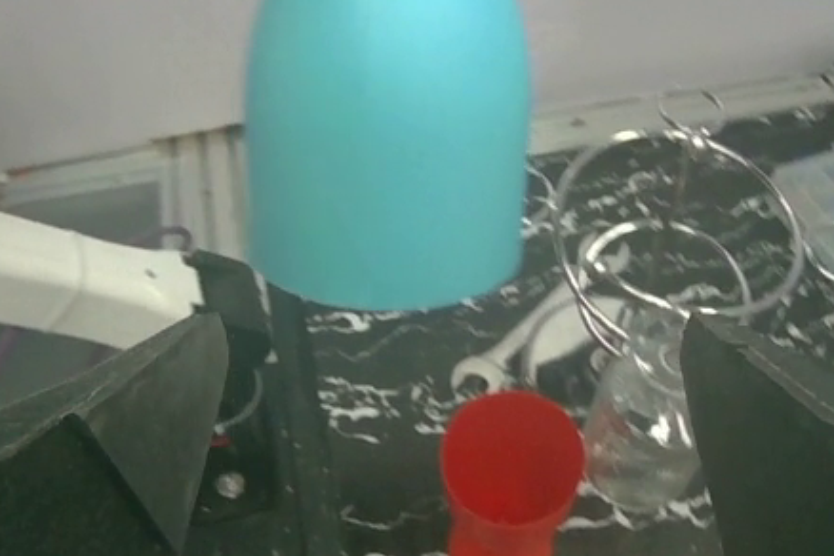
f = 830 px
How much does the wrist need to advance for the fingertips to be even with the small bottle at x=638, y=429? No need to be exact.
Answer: About 11 cm
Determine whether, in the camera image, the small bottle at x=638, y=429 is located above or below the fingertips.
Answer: Below
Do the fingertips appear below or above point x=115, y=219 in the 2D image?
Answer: Below
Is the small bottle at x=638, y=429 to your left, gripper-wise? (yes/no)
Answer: No
